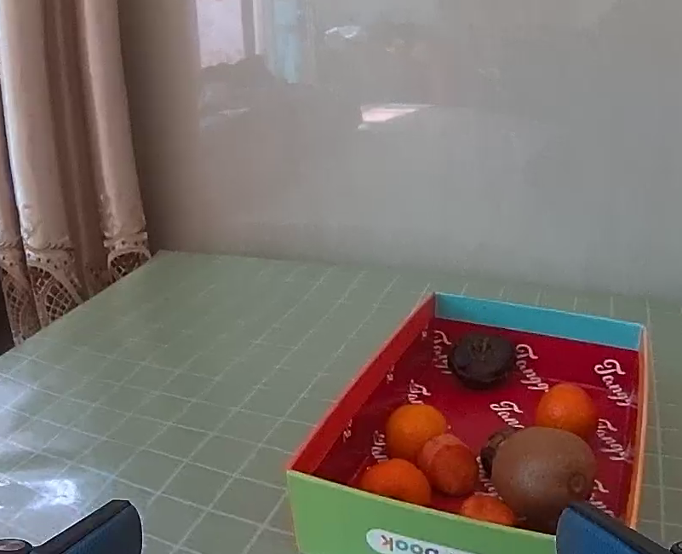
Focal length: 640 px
Give the depth of the spot at pixel [482, 100] relative to the camera. [m]
Answer: 0.627 m
Need depth of the spot at pixel [406, 248] from the camera. [m]
Answer: 0.709 m
Quick one: depth of the kiwi seen at [542, 472]? [m]
Answer: 0.288 m
Give the depth of the dark fruit seen at [483, 359] relative to the camera. [m]
Answer: 0.444 m
Depth reading at the spot at pixel [395, 251]? [m]
Answer: 0.715 m
From where this photo was taken, how far away is the spot at pixel [547, 486]? [m]
Answer: 0.283 m
Kindly provide the distance between the spot at pixel [482, 100] and the spot at pixel [547, 486]. [m]
Answer: 0.446 m
camera-to-spot at pixel [53, 283] minus camera-to-spot at pixel [482, 400]? [m]
Answer: 0.296 m
